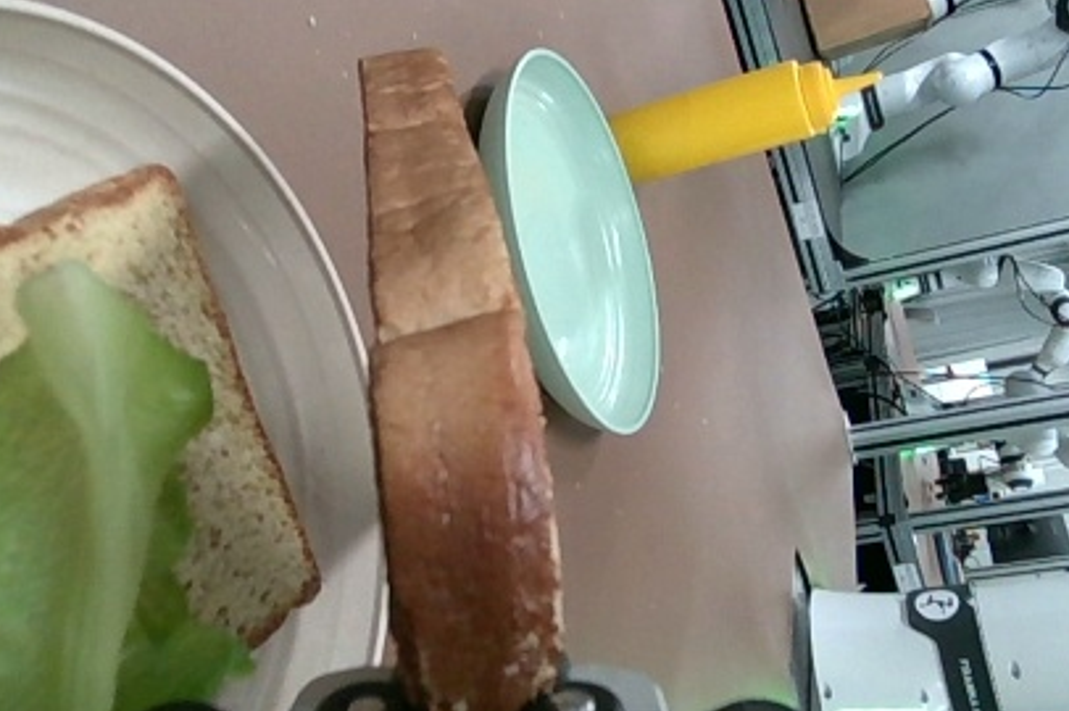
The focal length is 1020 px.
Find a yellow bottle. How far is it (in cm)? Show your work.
Pixel: (778, 104)
Edges: (738, 78), (760, 151)
Size in pixels = √((760 - 738)² + (151 - 78)²) = 76 px
True size ≈ 4.7 cm
Distance = focal length · true size / size in pixels = 1020 · 4.7 / 76 = 63.1 cm
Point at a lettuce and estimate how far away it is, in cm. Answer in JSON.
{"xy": [1, 612], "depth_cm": 14.9}
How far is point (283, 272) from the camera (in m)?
0.286
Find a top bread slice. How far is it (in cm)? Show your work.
Pixel: (456, 401)
Edges: (373, 402), (536, 386)
Size in pixels = √((536 - 373)² + (402 - 386)²) = 164 px
True size ≈ 1.8 cm
Distance = focal length · true size / size in pixels = 1020 · 1.8 / 164 = 11.2 cm
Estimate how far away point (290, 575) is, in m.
0.252
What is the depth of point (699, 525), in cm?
68.8
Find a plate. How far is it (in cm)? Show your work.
Pixel: (551, 151)
Edges: (527, 54), (623, 432)
Size in pixels = √((623 - 527)² + (432 - 54)²) = 390 px
True size ≈ 19.7 cm
Distance = focal length · true size / size in pixels = 1020 · 19.7 / 390 = 51.5 cm
